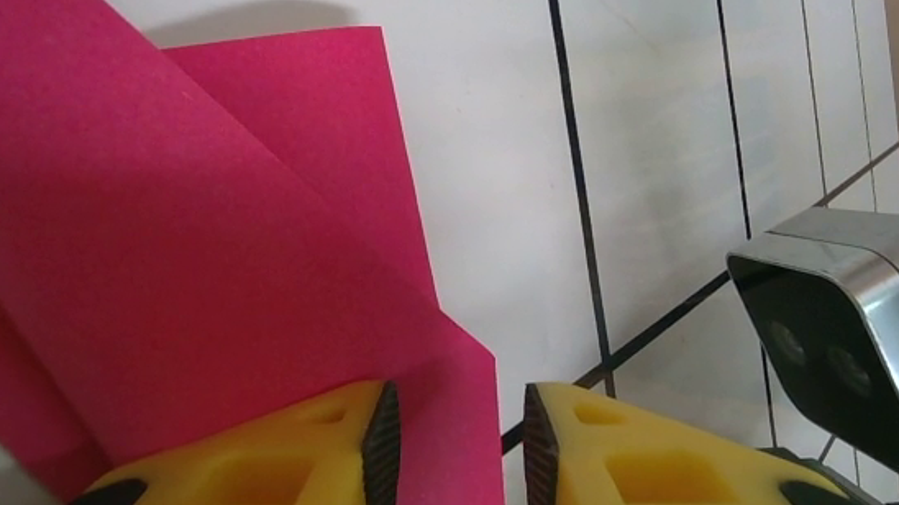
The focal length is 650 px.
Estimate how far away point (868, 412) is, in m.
0.12
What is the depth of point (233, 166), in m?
0.08
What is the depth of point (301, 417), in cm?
7.9
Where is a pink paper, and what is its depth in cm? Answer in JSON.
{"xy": [189, 294], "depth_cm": 7.7}
